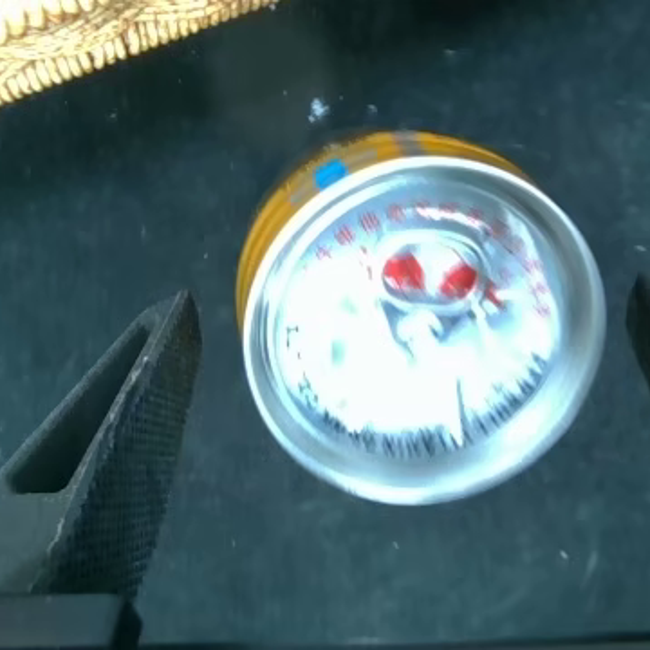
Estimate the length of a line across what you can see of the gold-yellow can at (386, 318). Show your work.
True span ≈ 6.0 cm
Edge pixels: (237, 318), (603, 318)
Apparent span = 603 − 237 = 366 px
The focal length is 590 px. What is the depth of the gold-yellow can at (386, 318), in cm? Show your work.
Distance = focal length × true span / apparent span = 590 × 6.0 / 366 = 9.7 cm
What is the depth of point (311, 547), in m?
0.212
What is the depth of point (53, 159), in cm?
16.1
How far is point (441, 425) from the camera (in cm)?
10.3
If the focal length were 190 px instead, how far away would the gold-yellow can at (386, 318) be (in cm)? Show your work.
Distance = focal length × true span / apparent span = 190 × 6.0 / 366 = 3.1 cm
